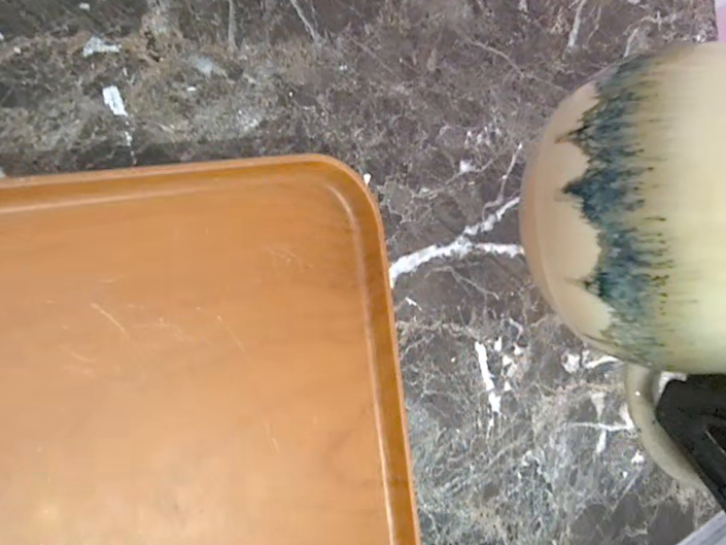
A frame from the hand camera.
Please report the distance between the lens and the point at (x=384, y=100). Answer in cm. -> 34.1 cm, roughly.
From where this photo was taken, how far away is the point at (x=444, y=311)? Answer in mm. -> Maybe 363 mm.
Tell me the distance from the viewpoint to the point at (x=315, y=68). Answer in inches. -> About 12.5 in from the camera.
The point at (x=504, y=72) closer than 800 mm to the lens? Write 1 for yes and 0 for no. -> 1
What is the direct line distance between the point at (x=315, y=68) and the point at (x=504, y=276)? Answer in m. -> approx 0.154 m
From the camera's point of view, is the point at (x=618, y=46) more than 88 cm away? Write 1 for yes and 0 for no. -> 0
